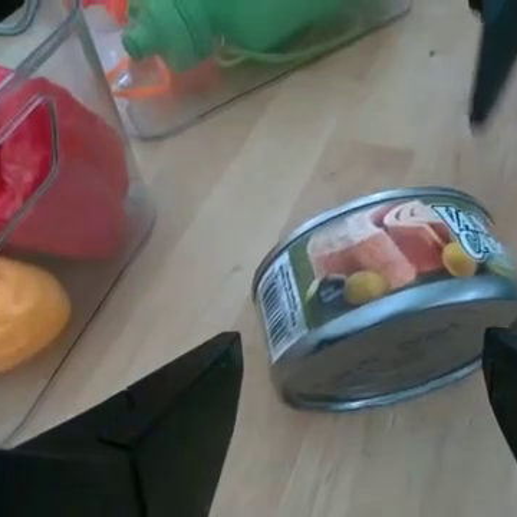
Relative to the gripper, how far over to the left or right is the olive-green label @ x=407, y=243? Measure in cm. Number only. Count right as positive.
+1.5
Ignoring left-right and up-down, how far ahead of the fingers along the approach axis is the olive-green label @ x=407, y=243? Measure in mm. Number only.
28
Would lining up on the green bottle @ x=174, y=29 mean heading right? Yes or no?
No
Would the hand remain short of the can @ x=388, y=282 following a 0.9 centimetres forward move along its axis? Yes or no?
Yes
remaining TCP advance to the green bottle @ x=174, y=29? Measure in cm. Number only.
18.6
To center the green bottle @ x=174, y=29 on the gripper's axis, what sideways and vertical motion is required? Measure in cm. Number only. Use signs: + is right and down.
[-8.9, -9.0]
